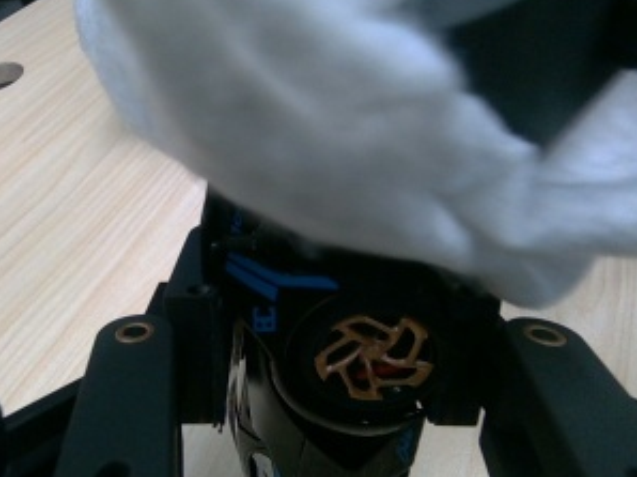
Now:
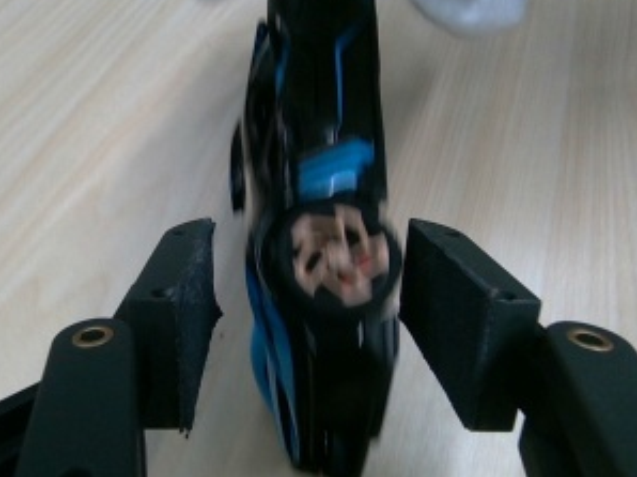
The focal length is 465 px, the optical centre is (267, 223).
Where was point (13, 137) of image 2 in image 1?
[43, 317]
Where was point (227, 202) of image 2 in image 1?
hidden
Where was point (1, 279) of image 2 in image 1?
hidden
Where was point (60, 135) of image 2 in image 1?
[80, 317]
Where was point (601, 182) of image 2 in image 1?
hidden
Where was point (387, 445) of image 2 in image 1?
out of view
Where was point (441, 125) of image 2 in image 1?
hidden
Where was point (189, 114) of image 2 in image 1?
hidden
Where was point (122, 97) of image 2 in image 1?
[132, 282]
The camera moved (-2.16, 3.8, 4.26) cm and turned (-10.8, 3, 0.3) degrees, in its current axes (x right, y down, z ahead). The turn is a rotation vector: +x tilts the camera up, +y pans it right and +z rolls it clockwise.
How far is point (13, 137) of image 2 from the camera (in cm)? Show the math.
In image 1: (43, 317)
Lens distortion: small
Without the rotation = (43, 317) rotated by (10.8, -3, -0.3) degrees = (17, 231)
Shift in y = 231 - 137 = 94 px
Pixels from centre = 231 - 223 = 8 px
Depth = (focal length * move down - pixels from centre * move ahead) / shift = (465 * 3.8 - 8 * 4.26) / 94 = (1767 - 34.08) / 94 = 1732.92 / 94 = 18.4 cm
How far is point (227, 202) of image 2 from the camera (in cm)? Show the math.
In image 1: hidden, so can't triangulate
Depth by eye: about 16.2 cm
